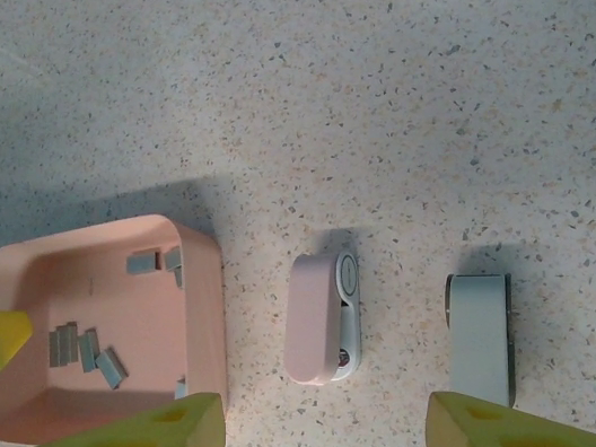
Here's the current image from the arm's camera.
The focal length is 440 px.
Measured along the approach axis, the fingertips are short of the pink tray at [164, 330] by seventeen centimetres.
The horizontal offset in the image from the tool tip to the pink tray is ten centimetres left.
